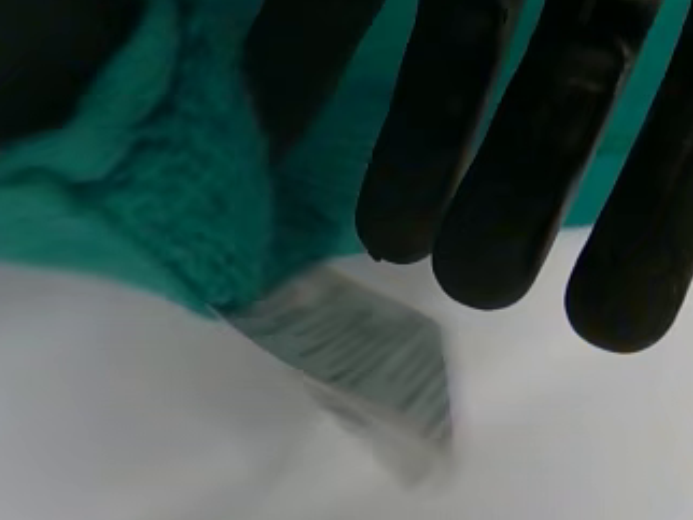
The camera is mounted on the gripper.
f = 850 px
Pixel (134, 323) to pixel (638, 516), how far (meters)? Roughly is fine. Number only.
0.17
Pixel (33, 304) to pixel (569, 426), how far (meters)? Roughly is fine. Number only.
0.16
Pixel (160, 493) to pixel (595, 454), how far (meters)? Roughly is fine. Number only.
0.14
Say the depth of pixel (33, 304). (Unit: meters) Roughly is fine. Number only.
0.20
